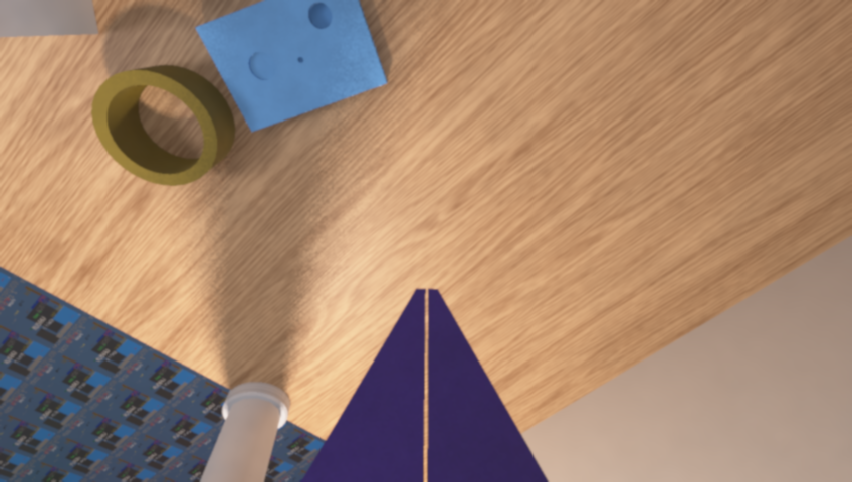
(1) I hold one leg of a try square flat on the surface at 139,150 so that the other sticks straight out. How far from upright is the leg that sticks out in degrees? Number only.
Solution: 90
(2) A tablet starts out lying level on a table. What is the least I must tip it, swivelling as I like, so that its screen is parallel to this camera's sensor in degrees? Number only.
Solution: 29
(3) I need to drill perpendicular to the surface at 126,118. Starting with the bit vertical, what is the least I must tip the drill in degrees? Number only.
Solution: 90
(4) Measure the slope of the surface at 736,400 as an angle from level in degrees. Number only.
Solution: 90
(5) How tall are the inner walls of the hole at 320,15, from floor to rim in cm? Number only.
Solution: 1
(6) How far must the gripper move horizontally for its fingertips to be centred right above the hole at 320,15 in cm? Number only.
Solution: 11
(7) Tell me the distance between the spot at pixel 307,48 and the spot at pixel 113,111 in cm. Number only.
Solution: 17
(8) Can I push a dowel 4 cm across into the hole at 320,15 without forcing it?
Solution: No
